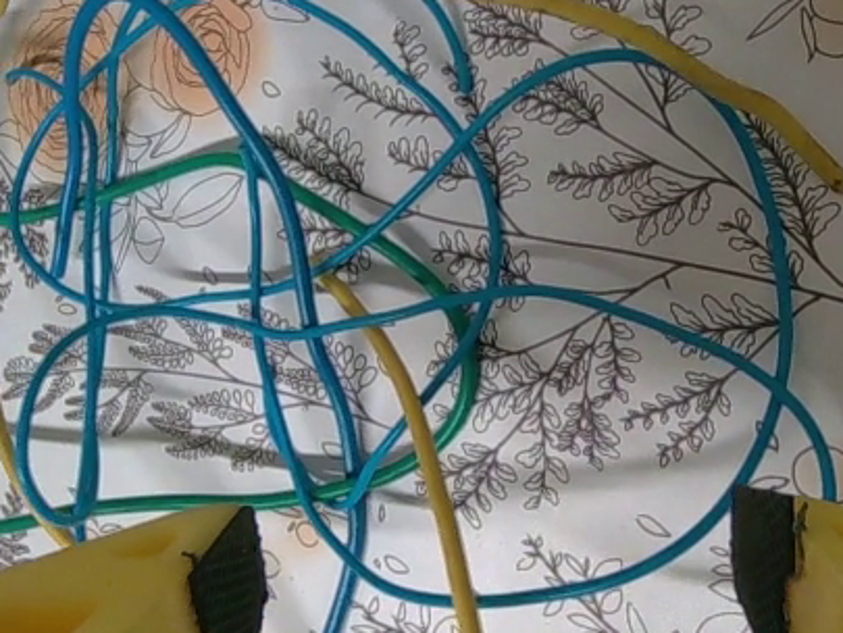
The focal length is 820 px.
The gap between the jaw tips and the knot at (300,292) is about 6cm.
